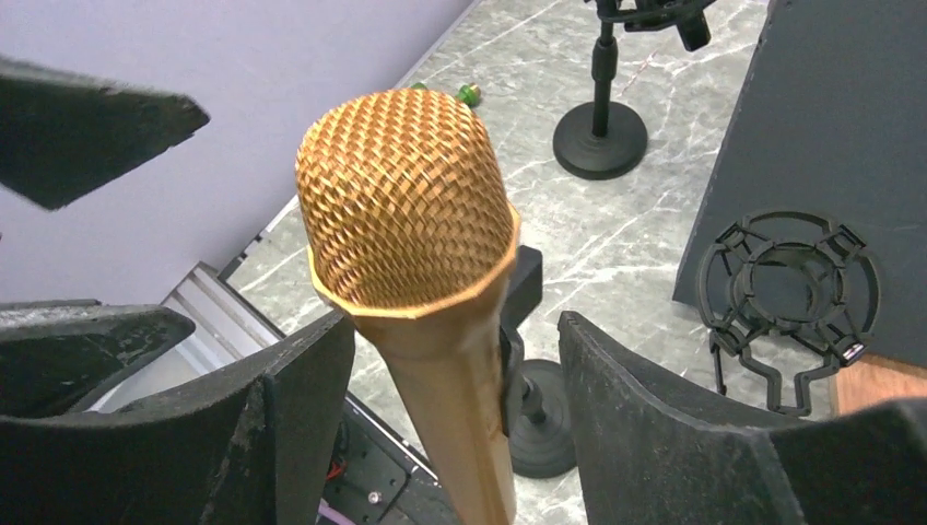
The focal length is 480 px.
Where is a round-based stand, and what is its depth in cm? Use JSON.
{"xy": [542, 448], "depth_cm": 43.7}
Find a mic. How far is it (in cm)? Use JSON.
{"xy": [410, 216], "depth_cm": 9.0}
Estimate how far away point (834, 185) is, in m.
0.332
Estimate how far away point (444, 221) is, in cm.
9.3
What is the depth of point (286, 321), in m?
0.563
